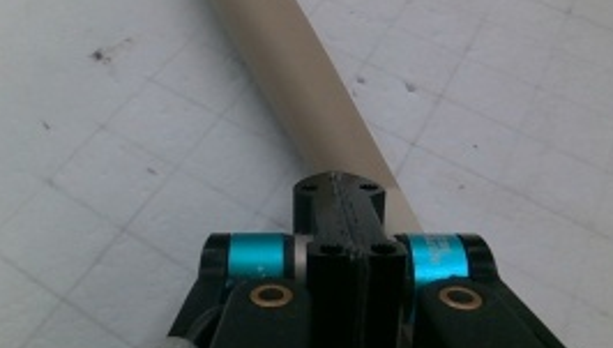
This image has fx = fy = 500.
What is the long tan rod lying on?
A pale, marked surface
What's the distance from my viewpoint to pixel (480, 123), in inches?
Around 5.5 inches.
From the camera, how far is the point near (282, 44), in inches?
4.8 inches or so.
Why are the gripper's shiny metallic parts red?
They aren't red; the gripper's shiny metallic parts are turquoise blue.
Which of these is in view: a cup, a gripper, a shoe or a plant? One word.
Gripper
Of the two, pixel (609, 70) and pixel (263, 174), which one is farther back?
Looks like pixel (609, 70).
